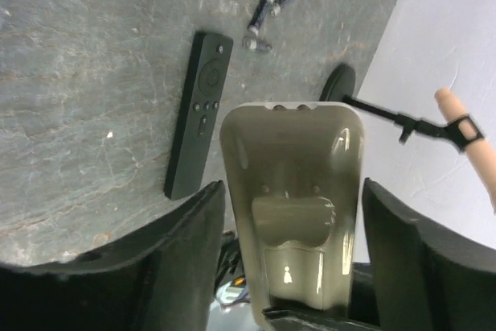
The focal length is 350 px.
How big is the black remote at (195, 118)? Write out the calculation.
True size ≈ 15.1 cm
Endpoints: (178, 198), (215, 33)
Apparent size = √((215 − 178)² + (198 − 33)²) = 169 px
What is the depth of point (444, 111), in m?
0.544
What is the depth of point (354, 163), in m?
0.113
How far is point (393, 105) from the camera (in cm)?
78.1
